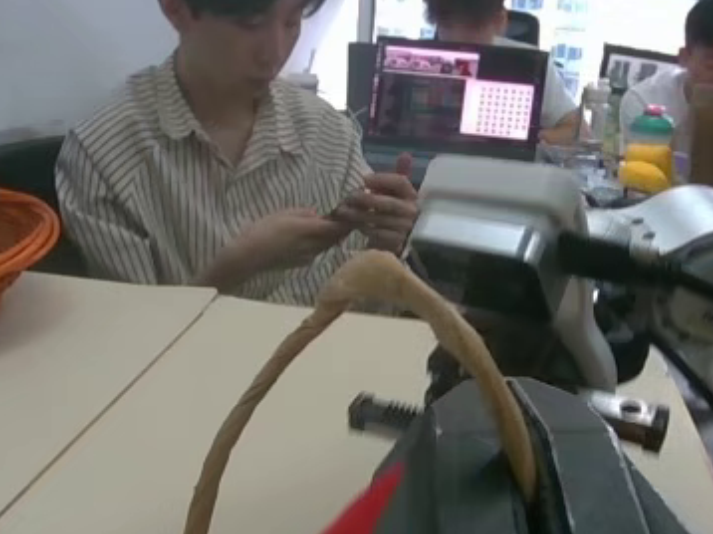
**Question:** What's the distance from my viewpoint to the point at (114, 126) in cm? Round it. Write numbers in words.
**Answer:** Ninety-eight centimetres

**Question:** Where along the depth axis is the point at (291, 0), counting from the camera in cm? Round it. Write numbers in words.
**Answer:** Ninety-three centimetres

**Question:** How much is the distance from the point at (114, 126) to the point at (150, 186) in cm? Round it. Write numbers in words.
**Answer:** Eight centimetres

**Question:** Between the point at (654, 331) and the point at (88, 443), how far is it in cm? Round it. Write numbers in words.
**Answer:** Thirty-five centimetres

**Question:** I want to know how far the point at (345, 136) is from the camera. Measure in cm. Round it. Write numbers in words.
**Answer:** One hundred eight centimetres

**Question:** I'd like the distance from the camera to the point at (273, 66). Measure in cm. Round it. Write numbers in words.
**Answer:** Ninety-six centimetres

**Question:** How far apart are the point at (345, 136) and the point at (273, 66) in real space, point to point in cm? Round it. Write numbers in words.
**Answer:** Sixteen centimetres

